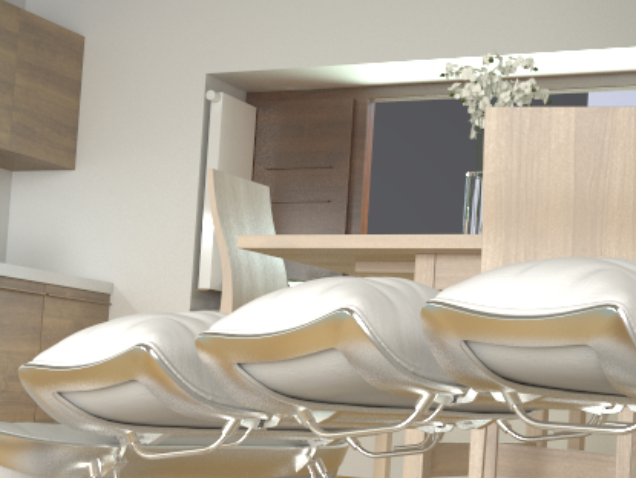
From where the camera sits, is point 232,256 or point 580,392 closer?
point 580,392

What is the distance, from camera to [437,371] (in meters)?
0.91

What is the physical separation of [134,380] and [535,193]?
228 cm

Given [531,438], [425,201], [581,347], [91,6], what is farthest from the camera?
[91,6]

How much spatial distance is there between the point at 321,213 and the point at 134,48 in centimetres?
120

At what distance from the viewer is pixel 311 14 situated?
612 cm

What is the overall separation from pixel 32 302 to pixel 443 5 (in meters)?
2.17

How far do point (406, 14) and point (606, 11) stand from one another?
2.79 feet

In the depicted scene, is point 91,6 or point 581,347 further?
point 91,6

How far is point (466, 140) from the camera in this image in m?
6.19

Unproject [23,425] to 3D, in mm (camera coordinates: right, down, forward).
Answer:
(-230, 146, 1046)

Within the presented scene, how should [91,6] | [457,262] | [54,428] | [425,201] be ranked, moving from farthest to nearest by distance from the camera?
[91,6], [425,201], [457,262], [54,428]

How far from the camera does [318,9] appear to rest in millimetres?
6107

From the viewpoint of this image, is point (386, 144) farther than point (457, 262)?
Yes

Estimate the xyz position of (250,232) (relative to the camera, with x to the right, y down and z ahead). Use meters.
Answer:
(-0.22, -0.02, 4.34)

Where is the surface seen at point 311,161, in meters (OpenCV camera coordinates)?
(-0.03, -0.36, 6.43)

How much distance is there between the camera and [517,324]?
772 millimetres

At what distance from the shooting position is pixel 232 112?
20.9 ft

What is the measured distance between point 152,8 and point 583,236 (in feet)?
12.5

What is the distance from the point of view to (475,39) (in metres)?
5.77

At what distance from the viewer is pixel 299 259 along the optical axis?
3.90 metres

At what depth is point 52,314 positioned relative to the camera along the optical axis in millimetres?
5969

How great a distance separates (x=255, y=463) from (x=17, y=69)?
5.17 meters
